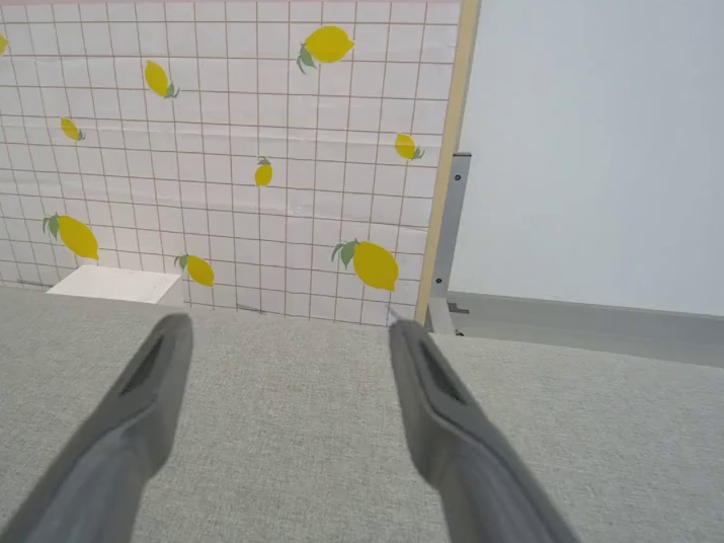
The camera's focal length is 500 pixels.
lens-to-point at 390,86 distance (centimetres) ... 77.9
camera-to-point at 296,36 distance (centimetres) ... 75.2
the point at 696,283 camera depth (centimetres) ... 108.9
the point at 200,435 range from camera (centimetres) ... 26.7
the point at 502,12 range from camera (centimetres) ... 89.8
